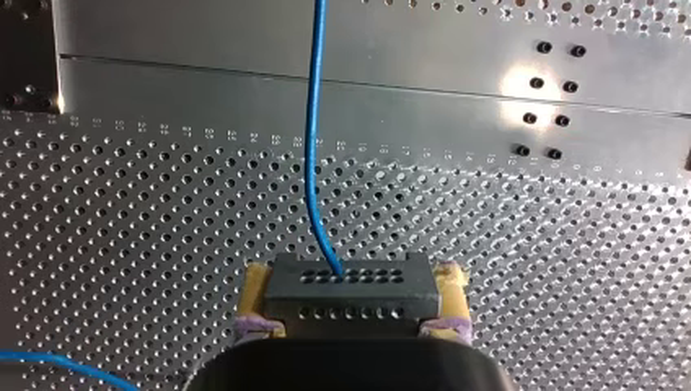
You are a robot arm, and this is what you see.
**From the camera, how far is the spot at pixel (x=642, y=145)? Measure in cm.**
45.2 cm

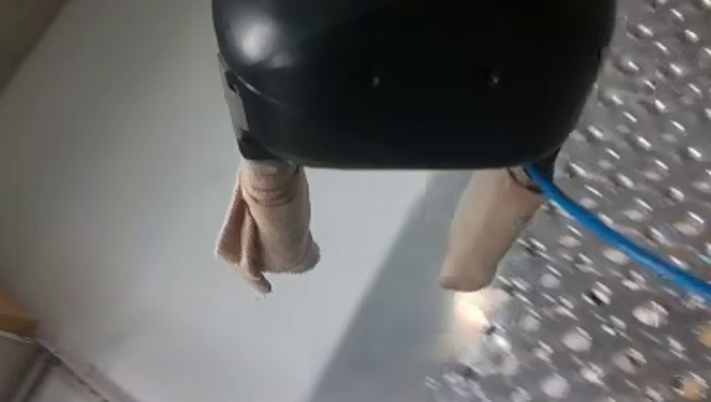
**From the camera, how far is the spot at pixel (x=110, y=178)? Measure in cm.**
149.0 cm

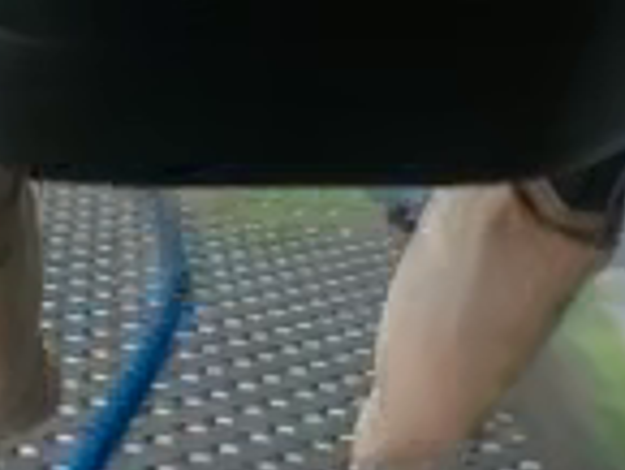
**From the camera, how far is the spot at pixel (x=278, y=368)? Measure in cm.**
46.1 cm

